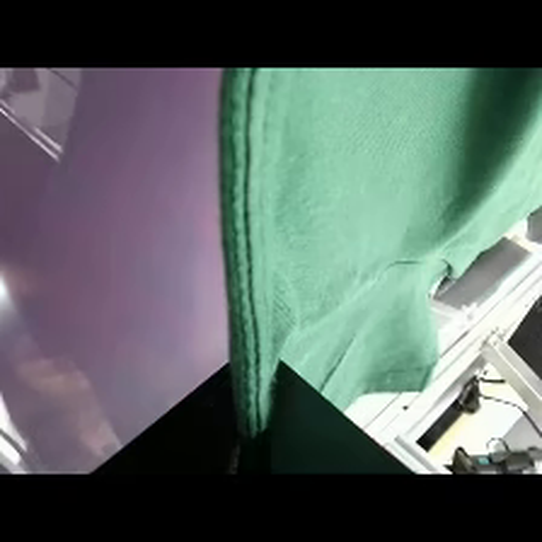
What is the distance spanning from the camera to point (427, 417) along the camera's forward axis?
2.123 feet

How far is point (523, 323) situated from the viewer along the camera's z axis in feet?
2.329

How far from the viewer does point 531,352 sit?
28.22 inches

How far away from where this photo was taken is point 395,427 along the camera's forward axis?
19.69 inches

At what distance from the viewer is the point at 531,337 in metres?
0.709

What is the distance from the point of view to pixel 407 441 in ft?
1.608

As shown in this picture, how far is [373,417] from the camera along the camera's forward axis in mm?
453
